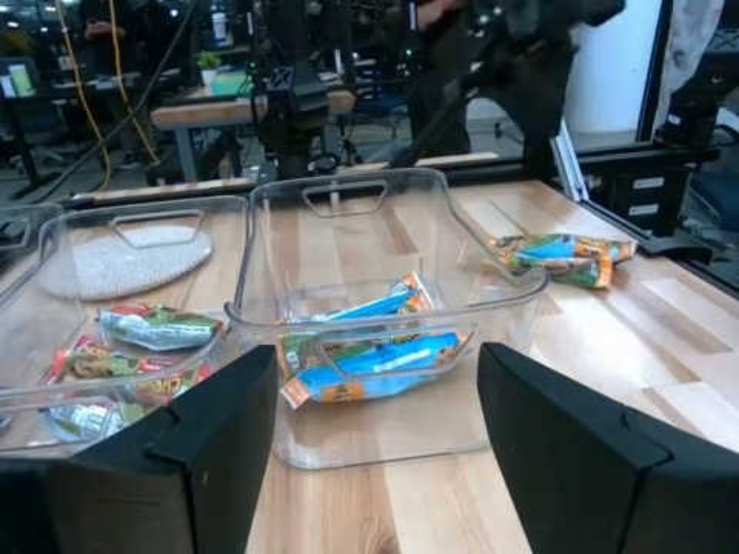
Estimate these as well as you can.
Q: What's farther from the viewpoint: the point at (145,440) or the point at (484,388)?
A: point at (484,388)
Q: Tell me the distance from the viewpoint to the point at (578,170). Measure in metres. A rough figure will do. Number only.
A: 0.71
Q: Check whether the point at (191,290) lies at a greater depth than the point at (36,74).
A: no
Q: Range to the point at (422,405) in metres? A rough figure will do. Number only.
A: 0.27
